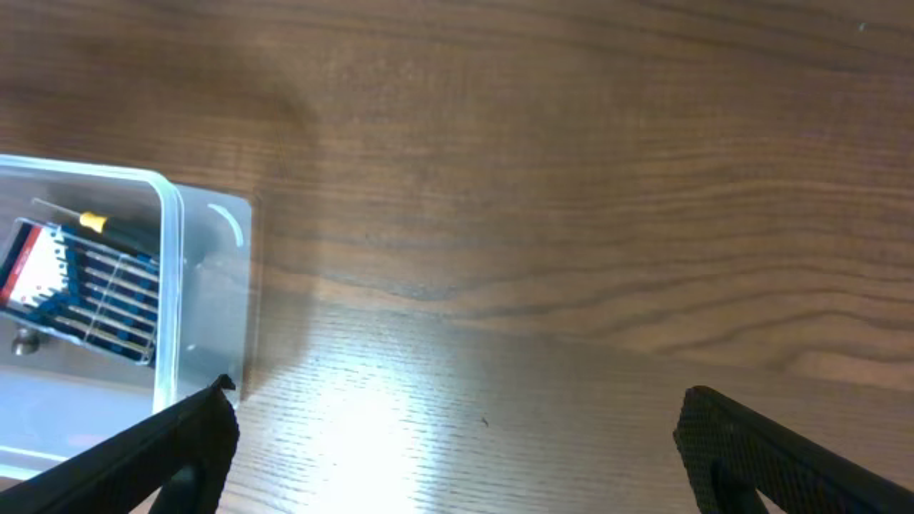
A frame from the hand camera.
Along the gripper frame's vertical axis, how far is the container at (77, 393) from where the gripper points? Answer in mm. 186 millimetres down.
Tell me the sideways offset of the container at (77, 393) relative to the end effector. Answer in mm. 307 millimetres left.
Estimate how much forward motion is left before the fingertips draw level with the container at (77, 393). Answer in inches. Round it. 9 inches.
